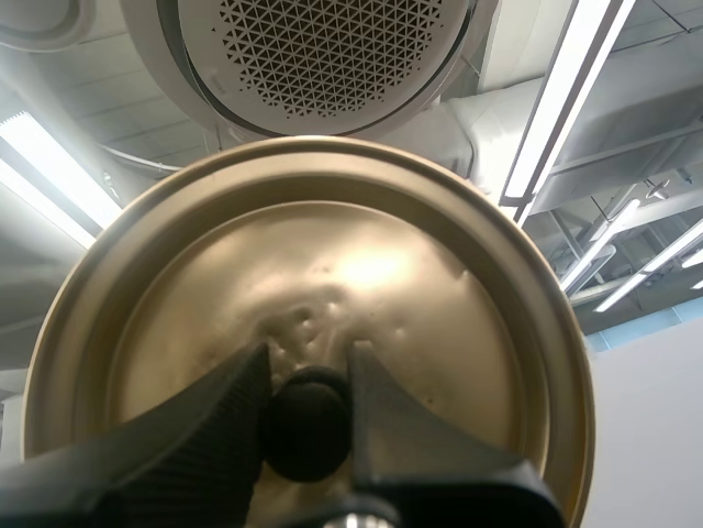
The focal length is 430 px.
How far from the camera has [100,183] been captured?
4.955 feet

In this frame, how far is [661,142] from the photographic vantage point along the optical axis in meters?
2.342

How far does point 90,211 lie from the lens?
1500mm

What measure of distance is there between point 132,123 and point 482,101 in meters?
1.726

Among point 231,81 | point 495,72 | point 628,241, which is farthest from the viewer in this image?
point 628,241

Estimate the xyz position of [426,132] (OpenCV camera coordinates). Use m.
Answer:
(0.325, -0.630, 2.064)

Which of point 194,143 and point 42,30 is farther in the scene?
point 194,143

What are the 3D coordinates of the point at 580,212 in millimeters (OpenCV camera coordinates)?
(2272, -514, 4364)

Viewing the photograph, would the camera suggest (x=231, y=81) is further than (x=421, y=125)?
No

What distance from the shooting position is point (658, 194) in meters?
3.273

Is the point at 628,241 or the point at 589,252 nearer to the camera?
the point at 589,252

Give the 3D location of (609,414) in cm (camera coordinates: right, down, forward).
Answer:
(31.1, 18.8, 52.6)

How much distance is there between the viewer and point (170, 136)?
7.197 ft

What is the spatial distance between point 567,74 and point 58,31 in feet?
4.802

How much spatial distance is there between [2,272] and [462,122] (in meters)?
2.254

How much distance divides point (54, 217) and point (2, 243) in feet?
1.918

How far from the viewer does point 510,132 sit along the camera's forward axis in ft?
6.699

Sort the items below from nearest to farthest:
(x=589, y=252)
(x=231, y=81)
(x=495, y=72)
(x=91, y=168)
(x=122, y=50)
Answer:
(x=231, y=81)
(x=91, y=168)
(x=122, y=50)
(x=495, y=72)
(x=589, y=252)

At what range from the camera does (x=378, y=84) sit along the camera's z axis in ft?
3.537

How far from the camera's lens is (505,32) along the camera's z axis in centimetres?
188.4

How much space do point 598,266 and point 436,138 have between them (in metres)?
3.293

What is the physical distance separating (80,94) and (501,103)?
194.9 cm

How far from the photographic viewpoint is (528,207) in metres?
2.427
